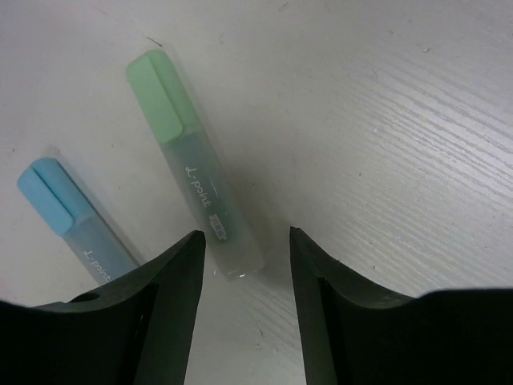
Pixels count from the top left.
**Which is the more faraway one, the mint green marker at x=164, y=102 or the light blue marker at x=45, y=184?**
The light blue marker is the farther one.

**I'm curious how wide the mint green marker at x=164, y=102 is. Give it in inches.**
Maybe 0.9 in.

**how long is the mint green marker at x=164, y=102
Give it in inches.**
I'd say 4.7 in.

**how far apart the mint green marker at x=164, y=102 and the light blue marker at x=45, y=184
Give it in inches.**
That's roughly 3.3 in.

